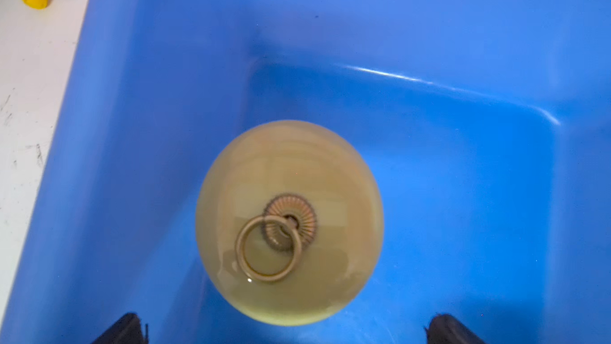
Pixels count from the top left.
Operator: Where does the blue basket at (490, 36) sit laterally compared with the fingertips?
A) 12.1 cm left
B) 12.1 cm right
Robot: B
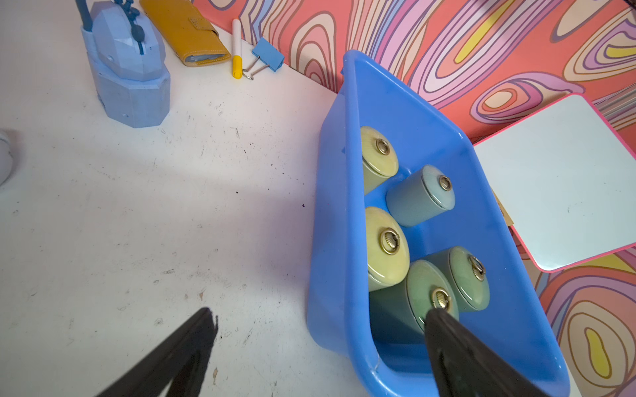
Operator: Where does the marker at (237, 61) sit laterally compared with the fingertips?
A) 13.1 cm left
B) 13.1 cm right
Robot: A
